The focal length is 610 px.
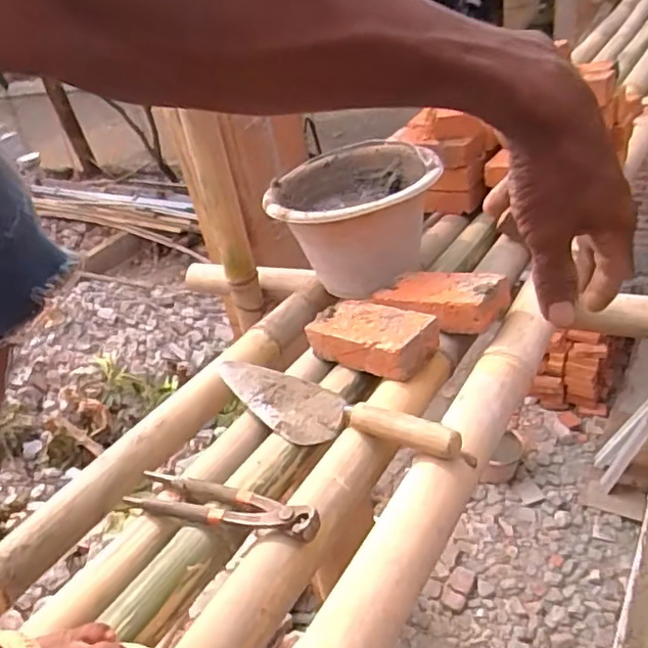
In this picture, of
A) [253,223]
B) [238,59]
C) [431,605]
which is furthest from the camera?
[431,605]

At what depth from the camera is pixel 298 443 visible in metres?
0.664

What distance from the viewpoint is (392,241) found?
0.830 meters

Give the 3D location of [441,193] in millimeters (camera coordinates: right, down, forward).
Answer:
(202, -225, 1050)

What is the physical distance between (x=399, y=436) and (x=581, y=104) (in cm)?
36.6

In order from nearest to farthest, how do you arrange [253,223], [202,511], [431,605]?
[202,511]
[253,223]
[431,605]

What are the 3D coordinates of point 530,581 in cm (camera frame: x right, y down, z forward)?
(87.2, 108.3, 256.3)

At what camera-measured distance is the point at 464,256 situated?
0.974m

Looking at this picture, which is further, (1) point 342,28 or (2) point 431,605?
(2) point 431,605

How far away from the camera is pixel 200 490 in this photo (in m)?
0.614

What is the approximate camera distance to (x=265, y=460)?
0.646 m

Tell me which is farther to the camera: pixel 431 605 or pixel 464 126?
pixel 431 605

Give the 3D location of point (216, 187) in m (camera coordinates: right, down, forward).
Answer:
(-0.182, -0.230, 1.026)

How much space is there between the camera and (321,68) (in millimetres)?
280

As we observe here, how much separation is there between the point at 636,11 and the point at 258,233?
4.964ft

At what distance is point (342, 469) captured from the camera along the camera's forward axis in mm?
602

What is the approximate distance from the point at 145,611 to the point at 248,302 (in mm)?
671

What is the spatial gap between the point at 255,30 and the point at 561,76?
0.157m

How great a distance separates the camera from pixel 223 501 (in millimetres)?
597

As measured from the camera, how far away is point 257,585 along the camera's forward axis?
1.705 ft

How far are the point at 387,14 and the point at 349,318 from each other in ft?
1.641

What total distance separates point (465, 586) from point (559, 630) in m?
0.386
